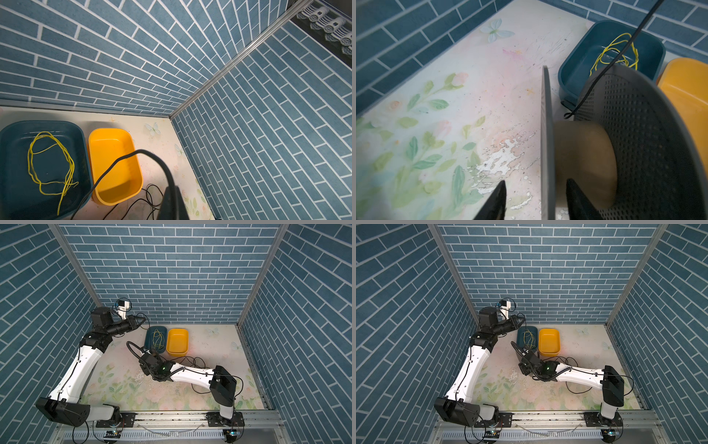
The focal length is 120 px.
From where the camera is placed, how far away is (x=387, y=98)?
1.025 ft

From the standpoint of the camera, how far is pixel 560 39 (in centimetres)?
38.3

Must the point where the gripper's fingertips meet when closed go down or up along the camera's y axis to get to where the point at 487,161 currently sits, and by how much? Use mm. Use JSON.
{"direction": "down", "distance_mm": 37}

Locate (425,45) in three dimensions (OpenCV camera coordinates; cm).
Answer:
(-33.1, -19.7, 37.5)

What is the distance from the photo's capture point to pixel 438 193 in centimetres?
22.7

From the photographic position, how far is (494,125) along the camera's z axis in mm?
277

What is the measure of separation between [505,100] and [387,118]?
27.6 cm

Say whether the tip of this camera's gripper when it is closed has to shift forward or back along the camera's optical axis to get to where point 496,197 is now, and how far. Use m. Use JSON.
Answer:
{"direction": "back", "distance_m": 0.019}

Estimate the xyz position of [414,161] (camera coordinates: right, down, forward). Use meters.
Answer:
(-0.244, 0.088, 0.250)

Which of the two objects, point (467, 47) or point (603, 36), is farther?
point (467, 47)

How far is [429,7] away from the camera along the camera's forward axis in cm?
34.1

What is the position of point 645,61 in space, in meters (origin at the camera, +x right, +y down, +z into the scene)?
(0.270, -0.125, 0.303)

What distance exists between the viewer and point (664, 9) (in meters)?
0.33

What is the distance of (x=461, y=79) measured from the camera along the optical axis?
33.0 centimetres

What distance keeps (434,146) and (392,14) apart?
31.3cm

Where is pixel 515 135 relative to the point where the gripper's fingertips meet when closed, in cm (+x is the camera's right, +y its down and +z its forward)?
(-4.1, -0.8, 17.2)

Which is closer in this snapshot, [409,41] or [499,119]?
[499,119]

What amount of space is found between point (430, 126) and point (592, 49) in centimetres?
44.8

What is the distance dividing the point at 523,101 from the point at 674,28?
45.8 cm

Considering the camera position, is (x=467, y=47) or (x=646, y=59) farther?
(x=467, y=47)

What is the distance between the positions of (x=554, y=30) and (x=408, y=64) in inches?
17.93

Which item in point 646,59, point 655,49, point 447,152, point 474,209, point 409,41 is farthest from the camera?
point 409,41

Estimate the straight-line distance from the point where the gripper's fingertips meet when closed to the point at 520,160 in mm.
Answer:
158

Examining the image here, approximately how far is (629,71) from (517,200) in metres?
0.24

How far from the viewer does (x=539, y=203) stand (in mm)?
217

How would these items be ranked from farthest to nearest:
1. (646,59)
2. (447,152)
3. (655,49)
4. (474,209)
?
1. (646,59)
2. (655,49)
3. (447,152)
4. (474,209)

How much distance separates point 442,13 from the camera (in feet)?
1.21
